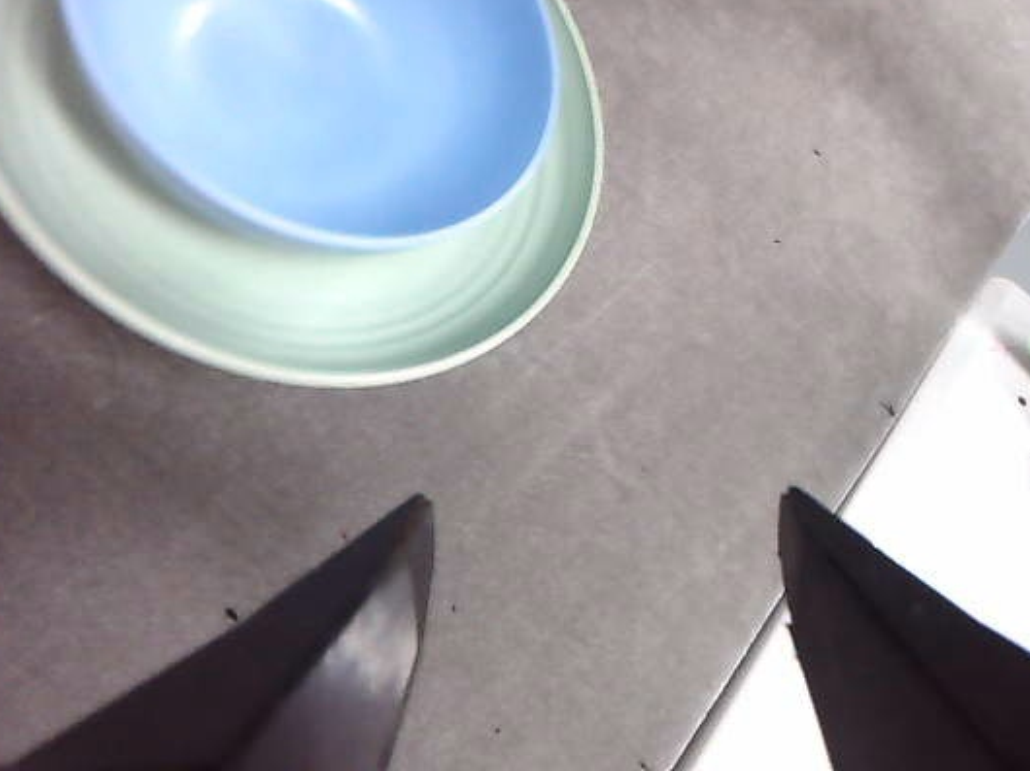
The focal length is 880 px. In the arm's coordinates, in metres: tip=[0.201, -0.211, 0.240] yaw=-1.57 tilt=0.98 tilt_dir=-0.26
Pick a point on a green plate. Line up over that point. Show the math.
Green plate: at (251, 305)
Where the gripper would land: (373, 727)
Offset right in the image: about -0.065 m
Offset up in the image: about 0.119 m
Image right, in the arm's axes = (cos(yaw), sin(yaw)) = (cos(-1.57), sin(-1.57)) = (0.001, -1.000)
Image up, in the arm's axes = (-sin(yaw), cos(yaw)) = (1.000, 0.001)
Move = offset right * image right + offset up * image up = -0.065 * (0.001, -1.000) + 0.119 * (1.000, 0.001) = (0.119, 0.065) m
New position = tip + move = (0.201, -0.211) + (0.119, 0.065) = (0.320, -0.146) m
Length of the move = sqrt(0.119^2 + 0.065^2) = 0.136 m
Lined up before moving (within 0.02 m)? 0.136 >= 0.02, so no
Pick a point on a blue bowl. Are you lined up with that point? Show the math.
Blue bowl: at (308, 18)
Where the gripper would land: (373, 727)
Offset right in the image: about -0.068 m
Offset up in the image: about 0.219 m
Image right, in the arm's axes = (cos(yaw), sin(yaw)) = (cos(-1.57), sin(-1.57)) = (0.001, -1.000)
Image up, in the arm's axes = (-sin(yaw), cos(yaw)) = (1.000, 0.001)
Move = offset right * image right + offset up * image up = -0.068 * (0.001, -1.000) + 0.219 * (1.000, 0.001) = (0.219, 0.068) m
New position = tip + move = (0.201, -0.211) + (0.219, 0.068) = (0.420, -0.143) m
Length of the move = sqrt(0.219^2 + 0.068^2) = 0.229 m
Lined up (within 0.02 m)? 0.229 >= 0.02, so no
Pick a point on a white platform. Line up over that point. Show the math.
White platform: at (951, 500)
Where the gripper would land: (373, 727)
Offset right in the image: about 0.273 m
Offset up in the image: about 0.118 m
Image right, in the arm's axes = (cos(yaw), sin(yaw)) = (cos(-1.57), sin(-1.57)) = (0.001, -1.000)
Image up, in the arm's axes = (-sin(yaw), cos(yaw)) = (1.000, 0.001)
Move = offset right * image right + offset up * image up = 0.273 * (0.001, -1.000) + 0.118 * (1.000, 0.001) = (0.118, -0.273) m
New position = tip + move = (0.201, -0.211) + (0.118, -0.273) = (0.319, -0.484) m
Length of the move = sqrt(0.118^2 + (-0.273)^2) = 0.297 m
Lined up before moving (within 0.02 m)? 0.297 >= 0.02, so no
